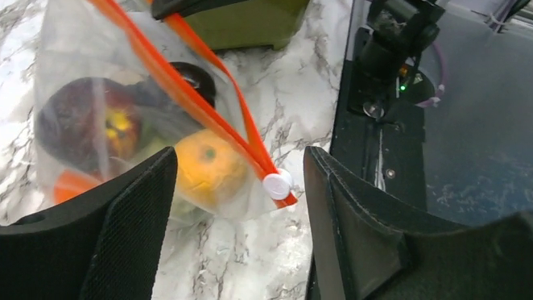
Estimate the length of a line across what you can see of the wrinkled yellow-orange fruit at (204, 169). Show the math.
Real size ≈ 5.5 cm
Endpoints: (177, 142), (232, 197)
Size in the image = √((232 − 177)² + (197 − 142)²) = 78 px
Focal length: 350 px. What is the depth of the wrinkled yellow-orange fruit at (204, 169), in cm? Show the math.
Depth = focal length × real size / size in the image = 350 × 5.5 / 78 = 24.7 cm
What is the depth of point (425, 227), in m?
0.07
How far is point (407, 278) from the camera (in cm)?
5.6
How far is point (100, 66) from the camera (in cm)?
19.9
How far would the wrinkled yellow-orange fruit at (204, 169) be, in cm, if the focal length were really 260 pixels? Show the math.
Depth = focal length × real size / size in the image = 260 × 5.5 / 78 = 18.3 cm
